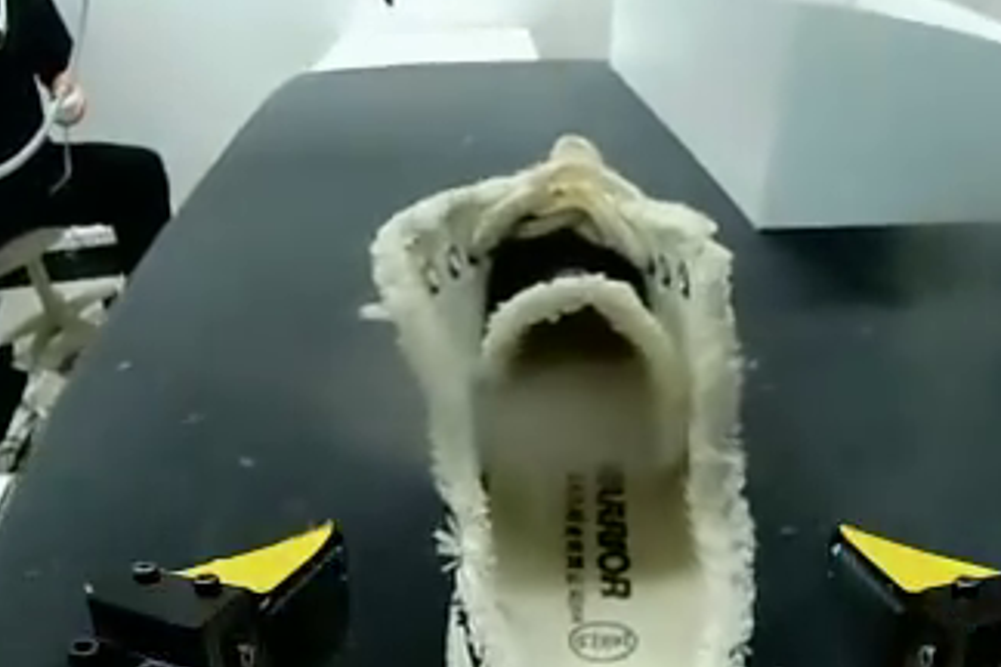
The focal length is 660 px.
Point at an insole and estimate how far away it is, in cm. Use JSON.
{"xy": [594, 538], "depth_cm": 17.2}
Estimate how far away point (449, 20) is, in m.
1.41
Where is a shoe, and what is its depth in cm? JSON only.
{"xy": [560, 304], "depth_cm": 16.0}
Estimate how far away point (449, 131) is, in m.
0.49
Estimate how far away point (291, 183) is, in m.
0.41
